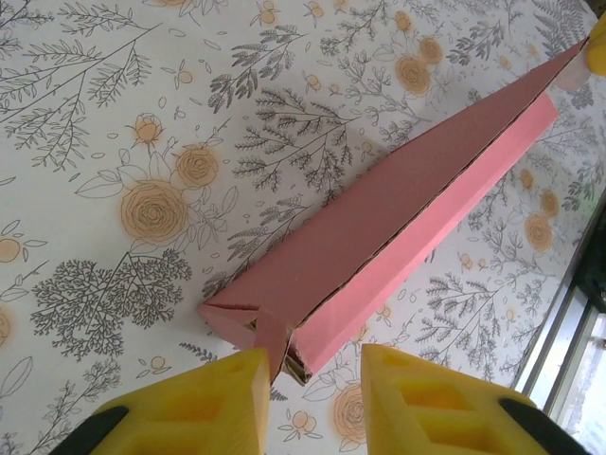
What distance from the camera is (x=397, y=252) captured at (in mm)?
139

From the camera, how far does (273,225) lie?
0.858 ft

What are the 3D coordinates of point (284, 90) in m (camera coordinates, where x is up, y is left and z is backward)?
(0.106, 0.017, -0.285)

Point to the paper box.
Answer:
[398, 209]

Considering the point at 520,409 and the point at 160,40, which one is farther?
the point at 160,40

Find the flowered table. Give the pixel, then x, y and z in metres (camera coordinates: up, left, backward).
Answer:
(114, 142), at (0.053, 0.120, -0.229)

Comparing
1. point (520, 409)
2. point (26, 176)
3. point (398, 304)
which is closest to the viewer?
point (520, 409)

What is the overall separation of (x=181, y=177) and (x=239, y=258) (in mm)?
65

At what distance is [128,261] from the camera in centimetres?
22.1

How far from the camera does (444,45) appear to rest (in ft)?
1.207

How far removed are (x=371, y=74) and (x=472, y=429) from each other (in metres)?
0.314

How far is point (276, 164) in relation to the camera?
0.889ft

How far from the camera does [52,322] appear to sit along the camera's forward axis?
200mm

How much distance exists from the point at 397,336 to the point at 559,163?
0.951ft

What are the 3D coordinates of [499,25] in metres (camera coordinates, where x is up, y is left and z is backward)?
(0.228, -0.217, -0.410)

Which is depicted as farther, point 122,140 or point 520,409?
point 122,140

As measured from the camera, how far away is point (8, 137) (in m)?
0.208

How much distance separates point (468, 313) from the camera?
0.317 meters

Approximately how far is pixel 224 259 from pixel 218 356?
0.202 feet
